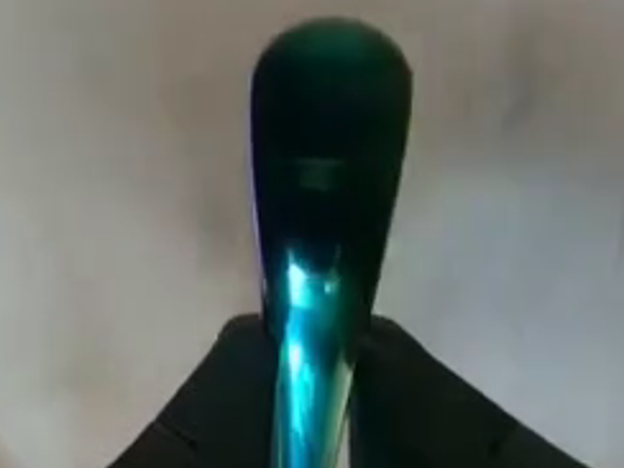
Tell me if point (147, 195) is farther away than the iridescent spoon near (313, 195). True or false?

True.

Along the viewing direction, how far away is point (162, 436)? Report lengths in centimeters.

7.1

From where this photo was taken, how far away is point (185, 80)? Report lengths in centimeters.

10.5

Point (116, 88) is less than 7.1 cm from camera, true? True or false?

False.

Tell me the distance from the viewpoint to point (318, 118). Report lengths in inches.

3.1

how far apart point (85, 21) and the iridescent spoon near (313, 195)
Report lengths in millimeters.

42

